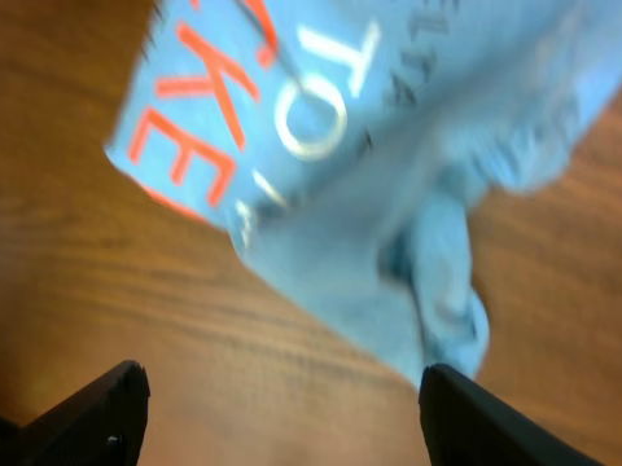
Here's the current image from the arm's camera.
Query: camera to pixel column 373, row 203 longer than camera to pixel column 126, row 99? Answer yes or no.
Result: No
Query: Figure out whether pixel column 458, row 365 or pixel column 134, row 388 is nearer the camera. Reply in plain English.
Result: Pixel column 134, row 388 sits closer.
Query: checking depth order, pixel column 469, row 95 or pixel column 459, row 335 nearer the camera? Reply in plain English.
Result: Pixel column 469, row 95, by the look of it.
Query: Depth of pixel column 451, row 49 from the viewer? In centimetres, please. Reply in plain English.
Result: Around 17.5cm.
Query: Work out how far pixel column 469, row 95 is from pixel column 451, row 49. In centimetres, please. Reply in plain English.
Result: approx 2.1cm
